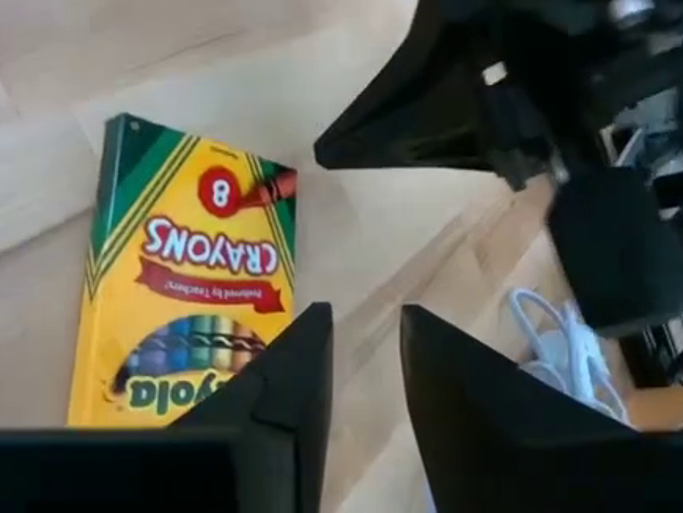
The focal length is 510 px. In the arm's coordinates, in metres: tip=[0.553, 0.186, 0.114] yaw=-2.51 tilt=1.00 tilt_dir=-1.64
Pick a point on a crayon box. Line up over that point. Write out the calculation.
Crayon box: at (192, 239)
Going straight down, the gripper lands at: (190, 353)
Gap right in the picture ≈ -0.003 m
Gap up in the picture ≈ 0.036 m
Picture right, in the arm's axes = (cos(yaw), sin(yaw)) = (cos(-2.51), sin(-2.51)) = (-0.807, -0.590)
Picture up, in the arm's axes = (-sin(yaw), cos(yaw)) = (0.590, -0.807)
Move = gap right × picture right + gap up × picture up = -0.003 × (-0.807, -0.590) + 0.036 × (0.590, -0.807) = (0.024, -0.027) m
New position = tip + move = (0.553, 0.186) + (0.024, -0.027) = (0.577, 0.159) m
Distance to move = √(0.024² + (-0.027)²) = 0.036 m
Lined up before the move (within 0.02 m)? 0.036 ≥ 0.02, so no
